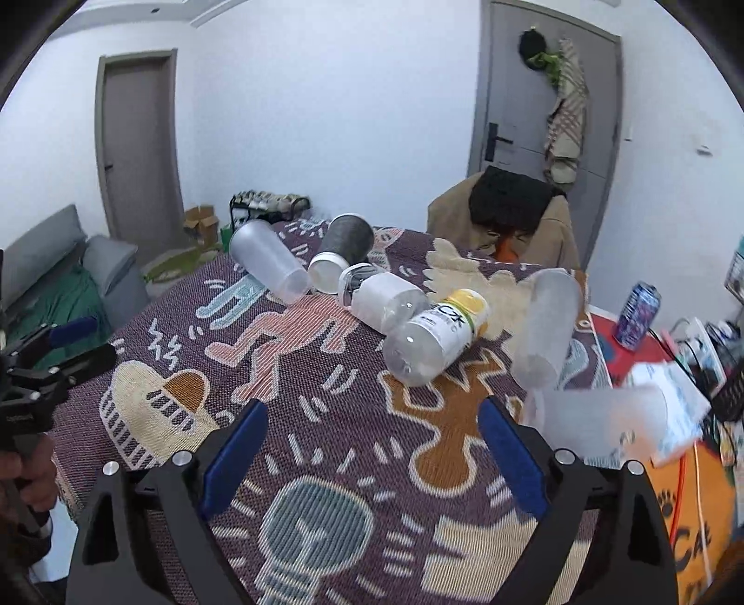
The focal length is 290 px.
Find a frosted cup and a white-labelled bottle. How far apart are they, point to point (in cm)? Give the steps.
Frosted cup: pixel (256, 248), depth ≈ 39.8 cm
White-labelled bottle: pixel (422, 347), depth ≈ 26.5 cm
Offset in the image plane ≈ 25.8 cm
Depth offset = 39.8 - 26.5 = 13.3 cm
Total distance = √(offset in the image plane² + depth offset²) = √(25.8² + 13.3²) = 29.0 cm
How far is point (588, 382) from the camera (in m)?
0.29
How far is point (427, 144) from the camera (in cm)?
142.8
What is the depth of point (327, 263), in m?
0.39
